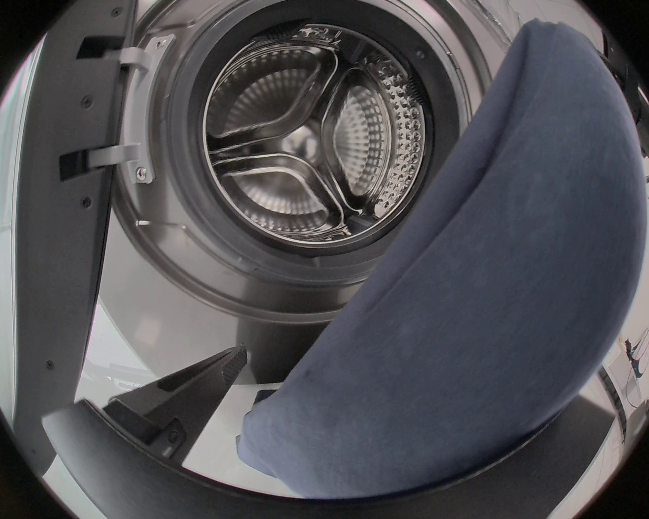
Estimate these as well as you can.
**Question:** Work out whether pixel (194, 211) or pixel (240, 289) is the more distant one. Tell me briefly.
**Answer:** pixel (240, 289)

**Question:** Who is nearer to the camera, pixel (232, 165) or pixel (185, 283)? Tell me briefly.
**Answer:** pixel (185, 283)

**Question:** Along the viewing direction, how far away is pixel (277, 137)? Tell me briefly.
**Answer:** Around 35.6 cm.

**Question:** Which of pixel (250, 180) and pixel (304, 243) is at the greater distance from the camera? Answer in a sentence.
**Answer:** Pixel (250, 180) is the more distant one.

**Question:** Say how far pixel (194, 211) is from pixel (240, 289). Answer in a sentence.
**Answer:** They're about 10.4 cm apart.

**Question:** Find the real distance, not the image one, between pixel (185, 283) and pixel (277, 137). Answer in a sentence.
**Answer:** The distance is about 36.2 cm.

